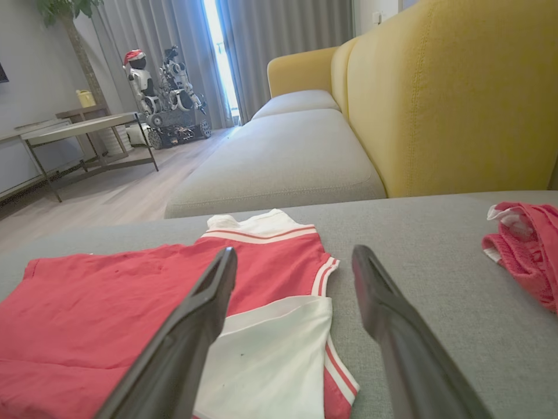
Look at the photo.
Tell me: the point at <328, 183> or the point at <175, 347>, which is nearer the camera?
the point at <175, 347>
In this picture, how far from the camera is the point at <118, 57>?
~366.7 centimeters
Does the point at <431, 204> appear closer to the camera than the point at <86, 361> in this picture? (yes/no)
no
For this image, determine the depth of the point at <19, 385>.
~22.6 centimeters
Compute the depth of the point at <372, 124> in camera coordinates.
~82.6 centimeters
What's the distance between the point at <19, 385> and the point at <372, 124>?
~86.3 centimeters
